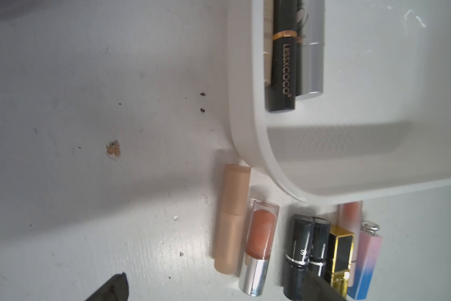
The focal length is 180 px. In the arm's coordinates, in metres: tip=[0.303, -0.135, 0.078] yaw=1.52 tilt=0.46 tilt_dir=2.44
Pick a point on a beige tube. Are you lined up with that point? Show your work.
Beige tube: at (230, 219)
Where the gripper would land: (184, 228)
Error right in the picture ~ 0.035 m
Error up in the picture ~ 0.010 m
Picture right, in the arm's axes = (cos(yaw), sin(yaw)) = (cos(1.52), sin(1.52)) = (0.051, 0.999)
Picture up, in the arm's axes = (-sin(yaw), cos(yaw)) = (-0.999, 0.051)
Move = error right * picture right + error up * picture up = 0.035 * (0.051, 0.999) + 0.010 * (-0.999, 0.051) = (-0.008, 0.035) m
Target = tip + move = (0.303, -0.135) + (-0.008, 0.035) = (0.295, -0.100) m
Length of the move = sqrt((-0.008)**2 + 0.035**2) = 0.036 m
Lined up (within 0.02 m)? 0.036 >= 0.02, so no
